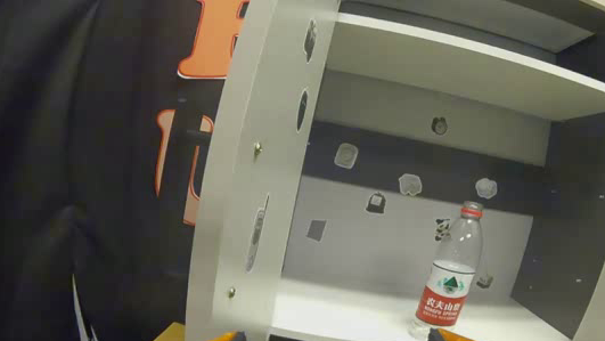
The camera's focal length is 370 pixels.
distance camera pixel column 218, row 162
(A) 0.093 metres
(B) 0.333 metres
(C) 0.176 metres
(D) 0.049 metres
(C)
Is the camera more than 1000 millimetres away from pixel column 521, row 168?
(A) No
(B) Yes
(A)
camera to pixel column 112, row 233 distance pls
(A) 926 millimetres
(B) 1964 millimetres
(A)
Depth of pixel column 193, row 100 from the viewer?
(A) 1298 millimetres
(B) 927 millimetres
(B)
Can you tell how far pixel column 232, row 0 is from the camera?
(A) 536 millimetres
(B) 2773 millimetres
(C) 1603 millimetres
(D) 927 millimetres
(D)
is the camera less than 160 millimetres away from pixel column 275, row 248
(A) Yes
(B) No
(B)
